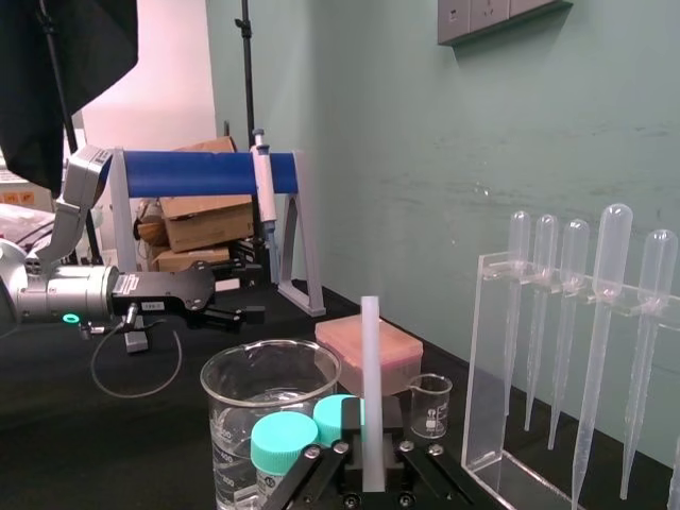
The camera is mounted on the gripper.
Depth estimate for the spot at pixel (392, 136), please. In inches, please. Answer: ~40.6 in
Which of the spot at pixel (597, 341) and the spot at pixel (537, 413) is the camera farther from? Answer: the spot at pixel (537, 413)
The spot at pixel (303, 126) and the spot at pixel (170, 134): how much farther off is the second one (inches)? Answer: ~39.3 in
